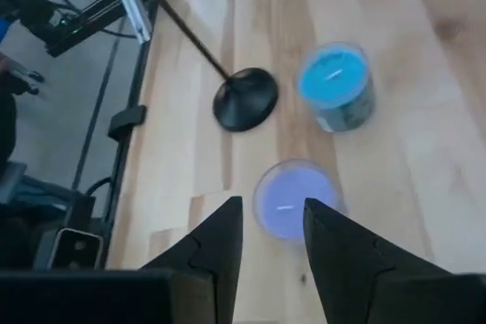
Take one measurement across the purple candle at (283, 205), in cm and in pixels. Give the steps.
True span ~ 5.1 cm
Edges: (260, 224), (324, 173)
Span in pixels = sqrt((324 - 260)**2 + (224 - 173)**2) = 82 px
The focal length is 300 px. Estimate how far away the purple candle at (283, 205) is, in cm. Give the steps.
Depth = focal length * true span / span in pixels = 300 * 5.1 / 82 = 18.7 cm
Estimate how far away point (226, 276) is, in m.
0.072
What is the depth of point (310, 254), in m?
0.094
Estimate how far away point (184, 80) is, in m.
0.351
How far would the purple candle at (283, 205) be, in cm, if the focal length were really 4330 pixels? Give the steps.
Depth = focal length * true span / span in pixels = 4330 * 5.1 / 82 = 269.3 cm
